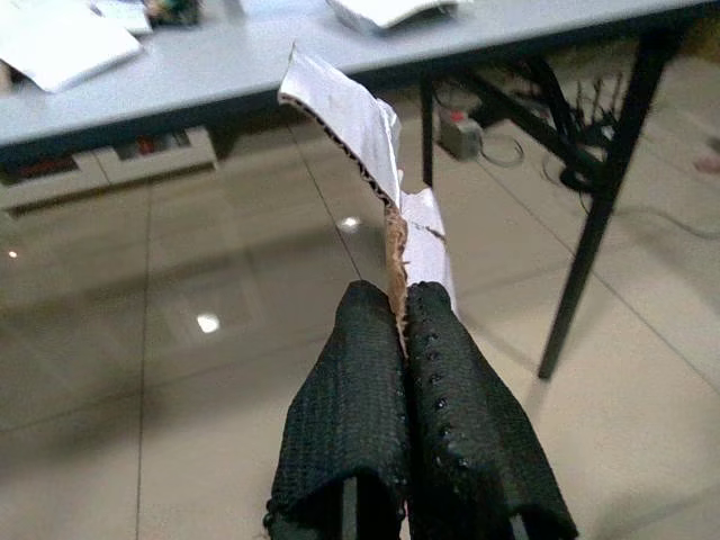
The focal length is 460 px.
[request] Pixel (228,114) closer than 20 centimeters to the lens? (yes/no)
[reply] No
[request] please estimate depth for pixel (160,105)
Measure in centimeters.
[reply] Estimated at 34.6 centimeters.
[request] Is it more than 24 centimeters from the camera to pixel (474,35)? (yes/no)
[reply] Yes
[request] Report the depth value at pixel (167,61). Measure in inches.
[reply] Approximately 16.1 inches.
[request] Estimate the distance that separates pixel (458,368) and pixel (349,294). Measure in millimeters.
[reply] Somewhere around 30 millimeters.
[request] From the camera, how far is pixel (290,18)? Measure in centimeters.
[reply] Estimated at 48.0 centimeters.
